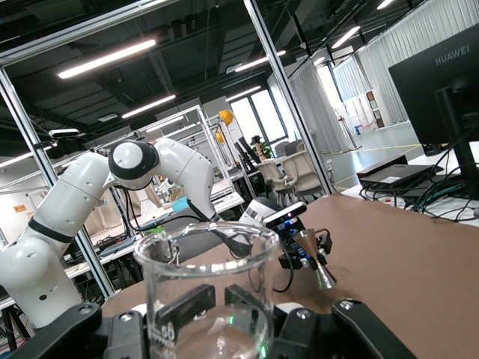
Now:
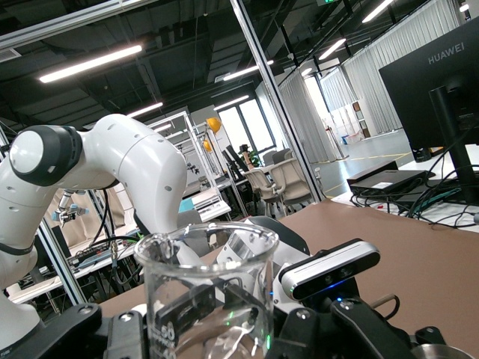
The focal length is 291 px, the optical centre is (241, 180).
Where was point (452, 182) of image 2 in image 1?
[456, 177]
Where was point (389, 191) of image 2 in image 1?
[397, 185]
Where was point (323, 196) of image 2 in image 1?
[333, 189]
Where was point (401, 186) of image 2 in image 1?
[408, 181]
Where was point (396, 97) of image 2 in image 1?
[404, 95]
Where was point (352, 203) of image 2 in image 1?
[361, 196]
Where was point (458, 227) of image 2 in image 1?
[459, 221]
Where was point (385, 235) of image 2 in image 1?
[390, 228]
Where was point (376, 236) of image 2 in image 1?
[382, 229]
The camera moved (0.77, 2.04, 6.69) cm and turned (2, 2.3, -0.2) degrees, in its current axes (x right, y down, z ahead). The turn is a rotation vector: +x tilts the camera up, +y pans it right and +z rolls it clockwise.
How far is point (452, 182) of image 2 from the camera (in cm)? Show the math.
Match in image 1: (456, 177)
Lens distortion: small
Corrected for the turn = (456, 177) rotated by (-2, -2.3, 0.2) degrees = (439, 188)
Shift in x = 439 − 452 = -13 px
Pixels from centre = 439 − 241 = 198 px
Depth = (focal length × move right − pixels from centre × move ahead) ÷ shift = (291 × 0.77 − 198 × 6.69) ÷ (-13) = (224.07 − 1324.62) ÷ (-13) = -1100.55 ÷ (-13) = 84.7 cm
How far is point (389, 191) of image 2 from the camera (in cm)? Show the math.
Match in image 1: (397, 185)
Lens distortion: small
Corrected for the turn = (397, 185) rotated by (-2, -2.3, 0.2) degrees = (382, 195)
Shift in x = 382 − 389 = -7 px, too small to triangulate
Estimated depth ≈ 104.1 cm
